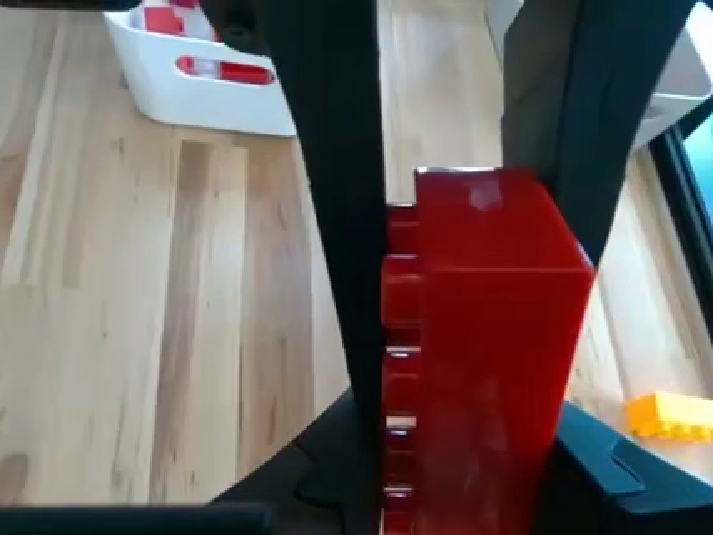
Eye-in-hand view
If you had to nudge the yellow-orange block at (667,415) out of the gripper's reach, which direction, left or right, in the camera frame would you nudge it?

Right

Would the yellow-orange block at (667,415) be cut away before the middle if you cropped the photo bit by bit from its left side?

No

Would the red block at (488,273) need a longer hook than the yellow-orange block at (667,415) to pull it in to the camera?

No

